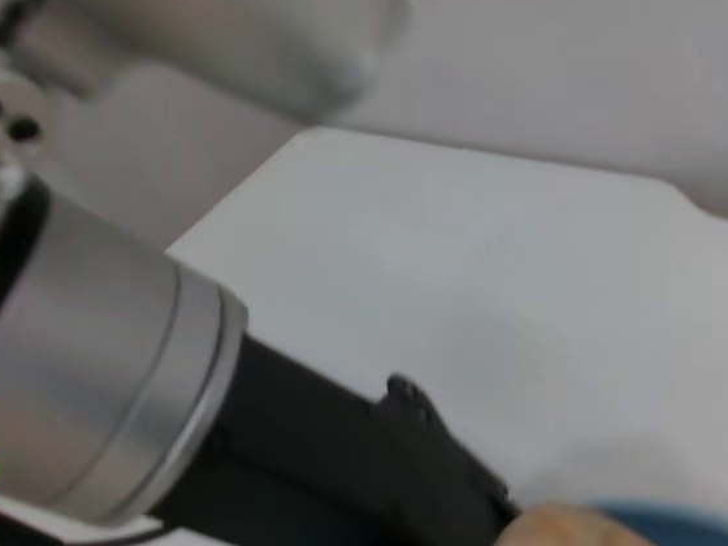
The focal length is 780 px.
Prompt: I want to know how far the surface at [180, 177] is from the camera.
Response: It's about 1.016 meters away.

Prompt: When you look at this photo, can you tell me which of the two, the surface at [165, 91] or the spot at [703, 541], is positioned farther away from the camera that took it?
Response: Probably the surface at [165, 91].

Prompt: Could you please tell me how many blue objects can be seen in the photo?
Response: There is one blue object in view.

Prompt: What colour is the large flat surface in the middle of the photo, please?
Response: The large flat surface is white.

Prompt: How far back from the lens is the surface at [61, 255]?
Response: Looks like 0.176 meters.

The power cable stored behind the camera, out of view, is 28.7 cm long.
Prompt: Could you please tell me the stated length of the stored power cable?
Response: The stored power cable is 28.7 cm long.

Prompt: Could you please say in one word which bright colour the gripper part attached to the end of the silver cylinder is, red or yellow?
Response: Black.

